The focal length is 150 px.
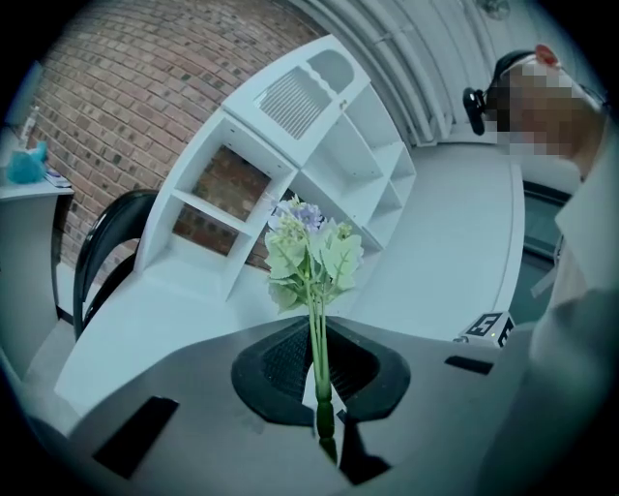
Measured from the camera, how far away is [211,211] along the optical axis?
0.35m

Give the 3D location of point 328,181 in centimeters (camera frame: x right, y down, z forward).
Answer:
(8.8, -36.2, 79.2)

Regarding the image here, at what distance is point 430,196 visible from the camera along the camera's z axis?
1.03m

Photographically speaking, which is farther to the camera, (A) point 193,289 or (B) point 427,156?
(B) point 427,156

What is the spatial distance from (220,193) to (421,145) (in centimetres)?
179.1

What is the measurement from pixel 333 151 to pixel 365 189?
27.1 centimetres

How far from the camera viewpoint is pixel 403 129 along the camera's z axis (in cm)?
116.7

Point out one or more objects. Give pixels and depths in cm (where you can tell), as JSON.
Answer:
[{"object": "white table", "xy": [455, 252]}, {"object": "flowers", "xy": [311, 250], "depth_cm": 11.9}]

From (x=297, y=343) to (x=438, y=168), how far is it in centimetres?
174.8

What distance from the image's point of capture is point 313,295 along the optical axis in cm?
11.1

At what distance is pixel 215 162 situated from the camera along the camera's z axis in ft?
1.71

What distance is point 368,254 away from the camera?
2.996ft

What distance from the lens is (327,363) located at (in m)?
0.09

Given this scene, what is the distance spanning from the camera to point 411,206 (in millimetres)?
1130

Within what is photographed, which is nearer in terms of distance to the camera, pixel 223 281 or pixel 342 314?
pixel 223 281

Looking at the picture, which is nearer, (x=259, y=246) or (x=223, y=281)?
(x=223, y=281)

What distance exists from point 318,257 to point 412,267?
3.632 feet

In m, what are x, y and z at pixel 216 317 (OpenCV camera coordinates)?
(-0.271, 0.201, 0.343)
